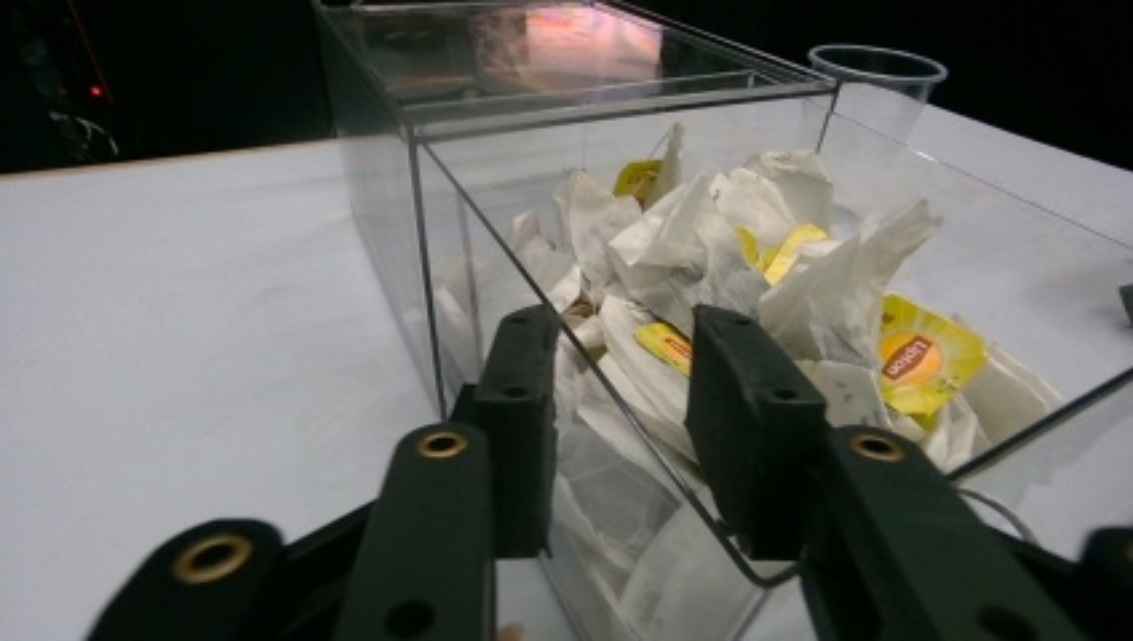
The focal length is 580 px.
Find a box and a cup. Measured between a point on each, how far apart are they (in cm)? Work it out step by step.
Box: pixel (498, 97), depth ≈ 34.1 cm
Cup: pixel (901, 86), depth ≈ 29.3 cm
Difference in the image plane ≈ 21.1 cm
Depth difference = 34.1 − 29.3 = 4.8 cm
Straight-line distance = √(difference in the image plane² + depth difference²) = √(21.1² + 4.8²) = 21.6 cm
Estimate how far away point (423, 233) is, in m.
0.16
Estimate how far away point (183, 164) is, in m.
0.39
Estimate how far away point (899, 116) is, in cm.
30.5
